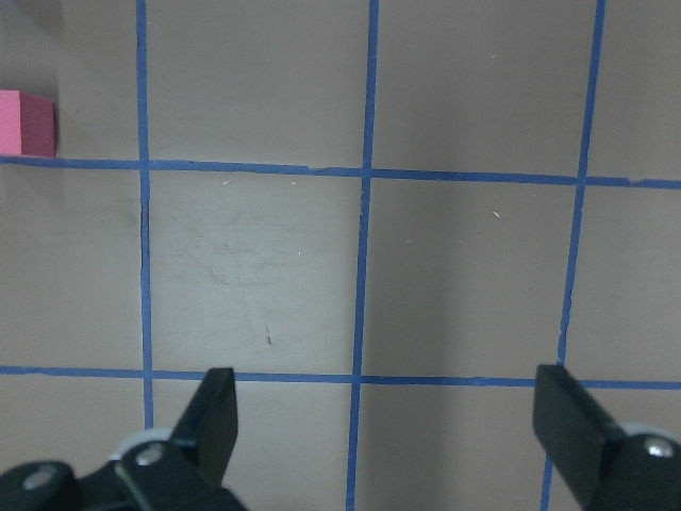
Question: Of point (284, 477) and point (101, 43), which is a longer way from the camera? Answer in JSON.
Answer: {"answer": "point (284, 477)"}

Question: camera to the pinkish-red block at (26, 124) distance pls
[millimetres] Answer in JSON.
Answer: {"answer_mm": 480}

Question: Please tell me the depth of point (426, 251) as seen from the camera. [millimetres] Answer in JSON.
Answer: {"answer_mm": 561}

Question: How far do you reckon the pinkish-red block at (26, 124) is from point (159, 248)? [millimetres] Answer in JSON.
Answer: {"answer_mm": 173}

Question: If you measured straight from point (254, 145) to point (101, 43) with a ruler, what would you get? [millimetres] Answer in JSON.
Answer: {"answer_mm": 188}

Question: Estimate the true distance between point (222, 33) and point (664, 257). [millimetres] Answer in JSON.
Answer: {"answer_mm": 550}

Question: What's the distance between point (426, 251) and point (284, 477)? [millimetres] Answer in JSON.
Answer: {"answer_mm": 319}

